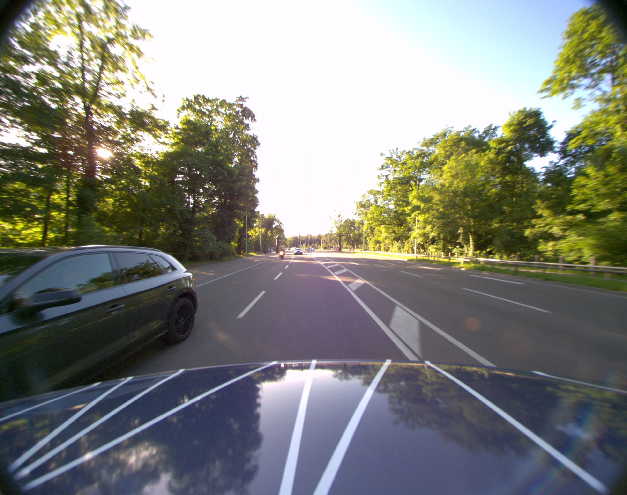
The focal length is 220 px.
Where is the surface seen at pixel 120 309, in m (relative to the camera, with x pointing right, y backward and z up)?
(-2.32, -2.62, -0.70)

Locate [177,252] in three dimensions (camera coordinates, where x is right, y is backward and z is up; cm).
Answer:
(-1694, -2711, -34)

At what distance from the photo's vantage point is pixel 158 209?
710 inches

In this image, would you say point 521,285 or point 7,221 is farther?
point 7,221

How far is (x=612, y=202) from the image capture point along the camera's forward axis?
42.2 feet

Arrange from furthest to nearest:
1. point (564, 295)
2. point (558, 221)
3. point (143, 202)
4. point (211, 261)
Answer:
point (211, 261) → point (143, 202) → point (558, 221) → point (564, 295)

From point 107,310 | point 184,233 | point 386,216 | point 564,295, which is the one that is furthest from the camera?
point 386,216

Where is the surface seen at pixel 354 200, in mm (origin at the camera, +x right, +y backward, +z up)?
(12894, -71896, 16218)

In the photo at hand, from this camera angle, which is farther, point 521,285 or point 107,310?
point 521,285

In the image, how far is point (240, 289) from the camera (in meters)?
9.05

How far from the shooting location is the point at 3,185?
300 inches

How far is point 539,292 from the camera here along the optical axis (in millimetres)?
7535

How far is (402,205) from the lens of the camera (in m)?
34.4

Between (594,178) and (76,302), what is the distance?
23.3 meters

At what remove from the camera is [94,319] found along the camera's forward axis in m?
2.37

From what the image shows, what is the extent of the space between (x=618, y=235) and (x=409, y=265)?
1071 centimetres

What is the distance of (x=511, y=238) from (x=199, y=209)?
1177 inches

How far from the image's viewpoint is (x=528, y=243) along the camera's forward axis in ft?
56.4

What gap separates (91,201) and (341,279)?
42.8 ft

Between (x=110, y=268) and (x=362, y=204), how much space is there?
6593 centimetres

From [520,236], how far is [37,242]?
34982 mm

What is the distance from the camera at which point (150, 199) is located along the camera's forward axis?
50.8ft

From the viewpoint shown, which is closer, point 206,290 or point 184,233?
point 206,290
